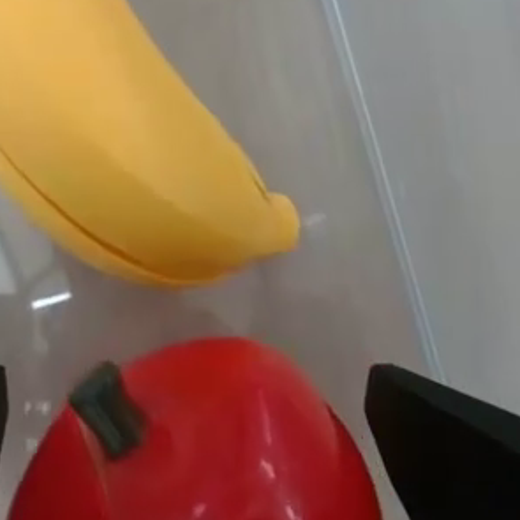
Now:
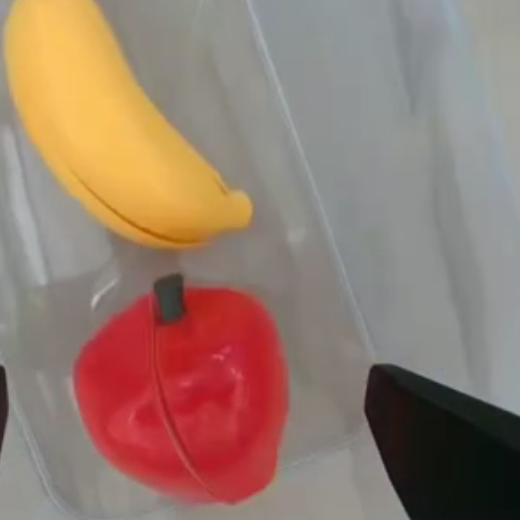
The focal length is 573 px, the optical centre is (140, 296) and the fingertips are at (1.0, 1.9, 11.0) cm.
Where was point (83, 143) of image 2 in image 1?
[24, 100]
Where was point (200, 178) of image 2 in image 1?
[226, 175]
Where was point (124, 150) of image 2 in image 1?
[105, 112]
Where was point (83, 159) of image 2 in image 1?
[19, 131]
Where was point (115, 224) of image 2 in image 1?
[73, 237]
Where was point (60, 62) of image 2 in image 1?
out of view
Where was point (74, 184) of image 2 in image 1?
[3, 169]
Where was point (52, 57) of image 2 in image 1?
out of view
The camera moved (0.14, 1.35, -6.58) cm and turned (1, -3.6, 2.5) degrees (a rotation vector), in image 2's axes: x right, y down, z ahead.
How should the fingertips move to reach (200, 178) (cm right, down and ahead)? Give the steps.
In image 1: (226, 175)
Lens distortion: small
With the camera's turn undone = (226, 175) rotated by (-1, 3.6, -2.5) degrees = (258, 180)
Shift in x = 258 - 200 = 58 px
Pixels from centre = 258 - 140 = 118 px
Depth = (focal length · move right - pixels from centre · move ahead) / shift = (573 · 0.14 - 118 · (-6.58)) / 58 = (80.22 - (-776.44)) / 58 = 856.66 / 58 = 14.8 cm
Right of the camera = (x - centre x) · depth / focal length = (200 - 140) · 14.8 / 573 = 1.5 cm
Down from the camera = (y - centre y) · depth / focal length = (178 - 296) · 14.8 / 573 = -3.0 cm
Offset = (right, down, depth) - fingertips = (1.5, -3.0, 14.8) - (1.0, 1.9, 11.0) = (0.5, -4.9, 3.8) cm
Would closing now pinch that exact spot? no
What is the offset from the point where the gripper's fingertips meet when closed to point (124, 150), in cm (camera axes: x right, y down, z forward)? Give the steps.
In image 1: (105, 112)
Lens distortion: small
With the camera's turn undone = (105, 112) rotated by (-1, 3.6, -2.5) degrees = (133, 124)
Shift in y = 124 - 150 = -26 px
Pixels from centre = 124 - 296 = -172 px
Depth = (focal length · move down - pixels from centre · move ahead) / shift = (573 · 1.35 - (-172) · (-6.58)) / (-26) = (773.55 - 1131.76) / (-26) = -358.21 / (-26) = 13.8 cm
Right of the camera = (x - centre x) · depth / focal length = (124 - 140) · 13.8 / 573 = -0.4 cm
Down from the camera = (y - centre y) · depth / focal length = (150 - 296) · 13.8 / 573 = -3.5 cm
Offset = (right, down, depth) - fingertips = (-0.4, -3.5, 13.8) - (1.0, 1.9, 11.0) = (-1.4, -5.4, 2.8) cm
Would closing now pinch that exact spot? no
